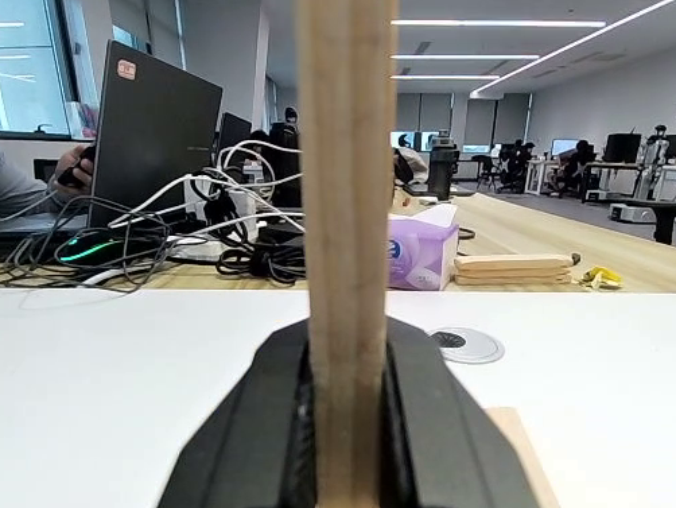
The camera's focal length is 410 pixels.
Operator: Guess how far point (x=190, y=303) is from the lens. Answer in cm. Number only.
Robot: 38.7
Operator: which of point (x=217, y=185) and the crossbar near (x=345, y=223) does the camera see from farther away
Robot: point (x=217, y=185)
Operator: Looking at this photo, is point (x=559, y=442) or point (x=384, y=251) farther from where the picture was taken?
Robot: point (x=559, y=442)
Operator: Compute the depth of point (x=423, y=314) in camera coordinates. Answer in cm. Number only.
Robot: 36.8
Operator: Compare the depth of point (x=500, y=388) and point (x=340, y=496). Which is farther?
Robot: point (x=500, y=388)
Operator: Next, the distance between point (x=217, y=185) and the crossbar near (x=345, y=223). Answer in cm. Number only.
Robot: 58.8
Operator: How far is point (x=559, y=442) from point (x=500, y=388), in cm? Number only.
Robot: 5.3
